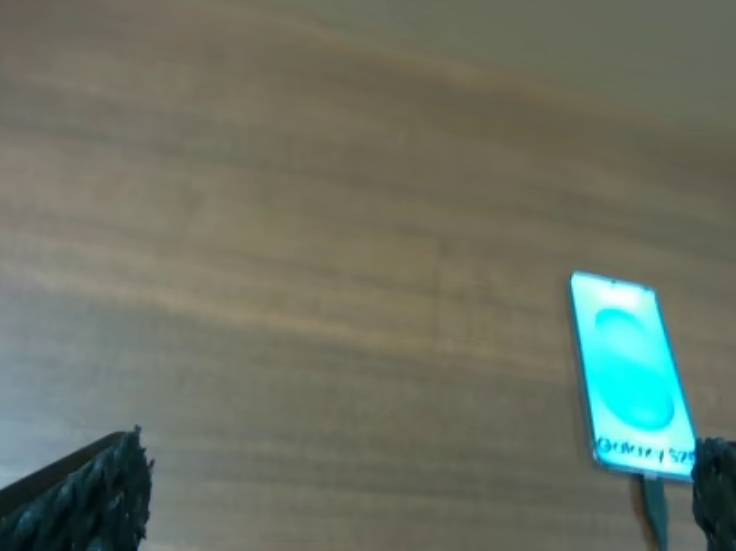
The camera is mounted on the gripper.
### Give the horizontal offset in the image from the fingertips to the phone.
Right: 13 centimetres.

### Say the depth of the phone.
36 centimetres.

